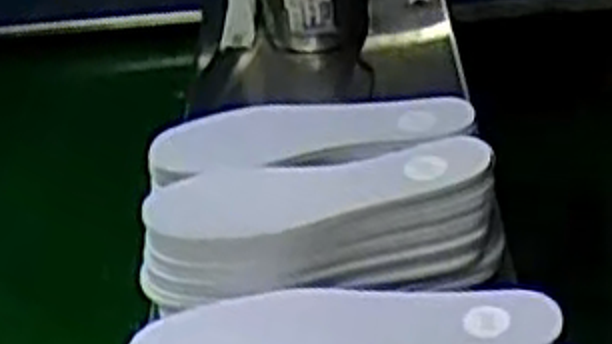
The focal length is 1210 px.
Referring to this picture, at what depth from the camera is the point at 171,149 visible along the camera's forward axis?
80.3 centimetres

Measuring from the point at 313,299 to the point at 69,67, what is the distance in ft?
2.24

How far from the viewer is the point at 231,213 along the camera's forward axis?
81.1cm

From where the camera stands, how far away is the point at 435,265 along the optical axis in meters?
0.77

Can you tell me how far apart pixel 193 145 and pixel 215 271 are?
99 millimetres

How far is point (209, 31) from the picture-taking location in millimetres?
1217

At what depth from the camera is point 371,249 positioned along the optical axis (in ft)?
2.48

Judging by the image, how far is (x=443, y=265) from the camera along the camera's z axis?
0.77m

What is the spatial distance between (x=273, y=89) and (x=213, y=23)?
0.09 m

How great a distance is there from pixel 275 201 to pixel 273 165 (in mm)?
28

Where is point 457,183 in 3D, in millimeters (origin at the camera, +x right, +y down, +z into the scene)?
(94, 7, 755)

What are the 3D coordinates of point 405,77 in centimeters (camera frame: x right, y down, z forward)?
(9.5, -9.1, 115.9)

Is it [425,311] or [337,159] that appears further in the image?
[337,159]

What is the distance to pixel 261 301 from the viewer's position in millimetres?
716

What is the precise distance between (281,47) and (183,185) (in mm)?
371

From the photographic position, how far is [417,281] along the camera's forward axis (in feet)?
2.53

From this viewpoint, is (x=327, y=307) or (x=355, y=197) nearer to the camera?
(x=327, y=307)

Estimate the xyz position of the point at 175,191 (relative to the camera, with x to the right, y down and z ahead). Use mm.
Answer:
(-87, 13, 809)

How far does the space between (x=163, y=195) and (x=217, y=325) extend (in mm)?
146

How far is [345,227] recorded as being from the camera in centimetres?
74.2
